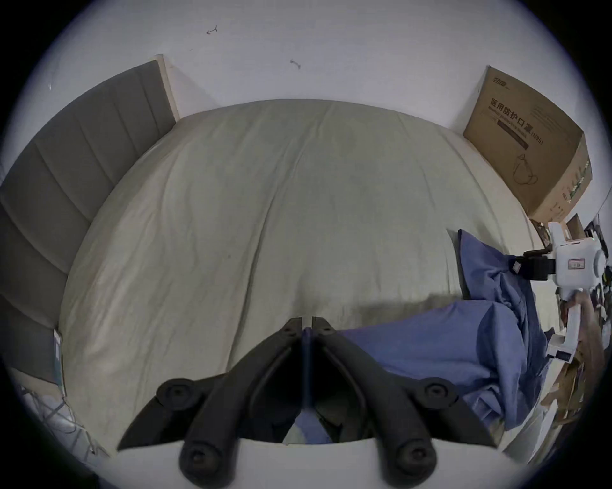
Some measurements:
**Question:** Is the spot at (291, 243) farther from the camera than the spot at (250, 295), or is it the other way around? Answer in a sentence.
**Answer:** It would be the spot at (291, 243).

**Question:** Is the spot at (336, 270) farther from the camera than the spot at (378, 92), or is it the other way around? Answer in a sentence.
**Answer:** It would be the spot at (378, 92).

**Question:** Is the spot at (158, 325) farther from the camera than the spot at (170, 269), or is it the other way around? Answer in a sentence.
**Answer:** It would be the spot at (170, 269).

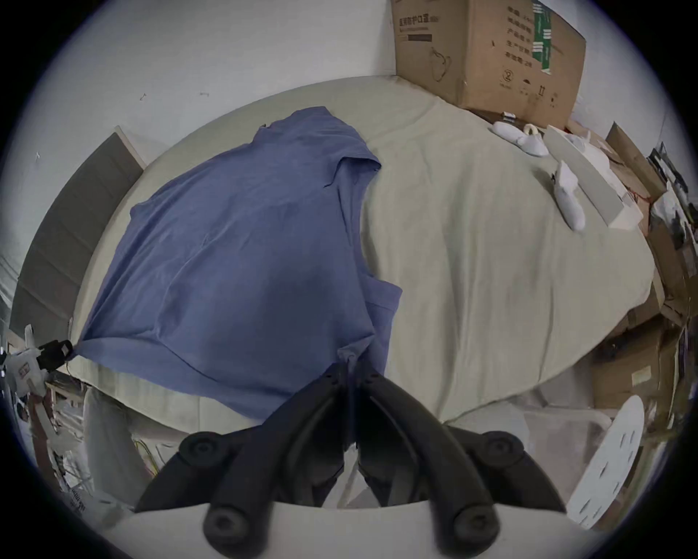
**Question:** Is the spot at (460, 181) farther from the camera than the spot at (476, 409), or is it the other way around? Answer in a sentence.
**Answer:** It would be the spot at (460, 181).

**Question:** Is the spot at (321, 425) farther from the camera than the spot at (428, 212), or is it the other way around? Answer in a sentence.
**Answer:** It would be the spot at (428, 212).

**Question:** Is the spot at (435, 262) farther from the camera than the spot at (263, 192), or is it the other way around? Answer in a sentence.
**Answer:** It would be the spot at (263, 192).

